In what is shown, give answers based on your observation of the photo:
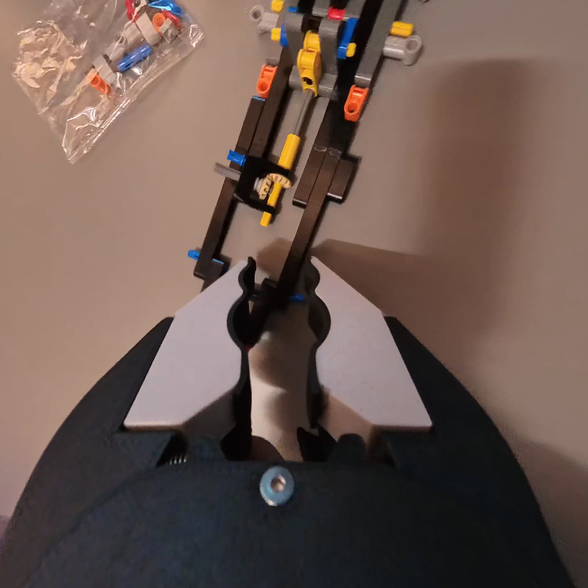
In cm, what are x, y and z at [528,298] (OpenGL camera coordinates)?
(11.0, -0.2, -13.9)

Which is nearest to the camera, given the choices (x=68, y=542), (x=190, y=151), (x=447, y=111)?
(x=68, y=542)

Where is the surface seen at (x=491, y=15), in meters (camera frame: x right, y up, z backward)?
(0.091, 0.129, -0.134)

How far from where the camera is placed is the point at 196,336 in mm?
85

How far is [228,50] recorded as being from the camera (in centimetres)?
15.5

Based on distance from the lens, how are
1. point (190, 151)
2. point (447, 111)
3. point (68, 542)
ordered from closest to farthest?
point (68, 542)
point (447, 111)
point (190, 151)

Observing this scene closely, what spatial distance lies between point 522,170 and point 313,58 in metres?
0.109

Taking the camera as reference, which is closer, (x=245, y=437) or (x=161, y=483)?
(x=161, y=483)

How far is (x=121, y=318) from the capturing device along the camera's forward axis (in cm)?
17.5

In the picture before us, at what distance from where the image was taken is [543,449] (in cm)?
14.1

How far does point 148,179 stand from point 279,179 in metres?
0.086

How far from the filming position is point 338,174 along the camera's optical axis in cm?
14.2

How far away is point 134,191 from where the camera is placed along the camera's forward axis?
169 mm

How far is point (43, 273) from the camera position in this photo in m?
0.183

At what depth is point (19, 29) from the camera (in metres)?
0.175

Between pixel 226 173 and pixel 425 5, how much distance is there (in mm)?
125

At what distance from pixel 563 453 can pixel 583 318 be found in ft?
0.210

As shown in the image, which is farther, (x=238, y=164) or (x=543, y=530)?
(x=238, y=164)

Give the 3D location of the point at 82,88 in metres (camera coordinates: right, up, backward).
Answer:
(-0.133, 0.129, -0.168)

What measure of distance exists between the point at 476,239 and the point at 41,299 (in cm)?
26.7

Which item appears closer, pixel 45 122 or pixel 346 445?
pixel 346 445

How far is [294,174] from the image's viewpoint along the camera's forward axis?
6.03 inches

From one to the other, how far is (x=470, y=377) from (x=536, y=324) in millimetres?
38
